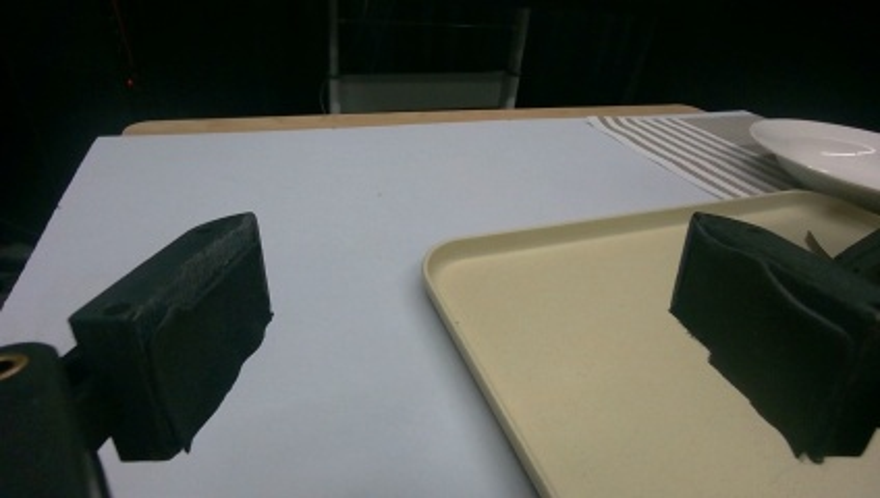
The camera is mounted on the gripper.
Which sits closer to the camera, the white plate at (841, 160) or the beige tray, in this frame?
beige tray
